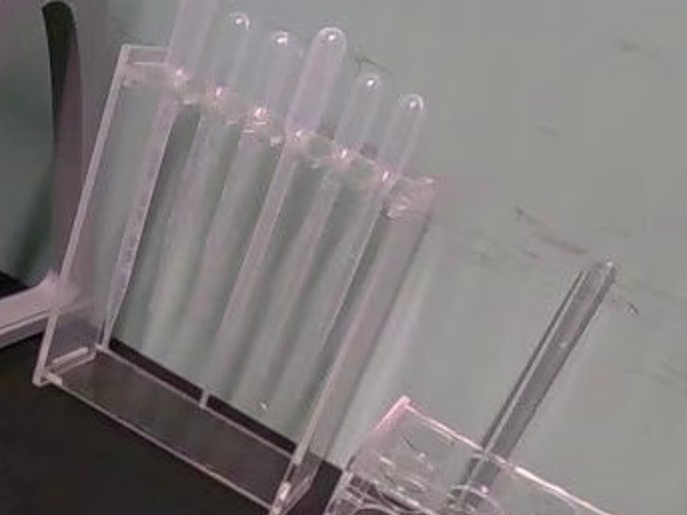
Q: Quick one: depth of the point at column 503, row 47, in cm? Tell me briefly.
A: Around 37.3 cm.
Q: distance the point at column 617, row 389 and the point at column 25, row 293
(Unit: cm) Tell me briefly.
A: About 33.9 cm.
Q: please estimate depth for the point at column 193, row 9
(Unit: cm) Tell me briefly.
A: 37.2 cm.
Q: Find the real distance, not the image one, between the point at column 523, row 419 and the point at column 67, row 45. (Unit: cm) Tell me briefly.
A: About 29.4 cm apart.
Q: How far would I have to move to get from the point at column 333, row 439 to the point at column 193, row 9 in a straight line, in cm? Tell me briefly.
A: Looks like 24.0 cm.
Q: The point at column 25, row 293 is how far from the camera, in cm? Tell me briefly.
A: It's 47.9 cm away.
Q: Pick the nearer of the point at column 617, row 389 and the point at column 333, row 439. Tell me briefly.
A: The point at column 617, row 389 is closer.
Q: How far into the scene is the point at column 523, row 419, counting from the camera, in cm? Tell me briefly.
A: Its depth is about 40.6 cm.
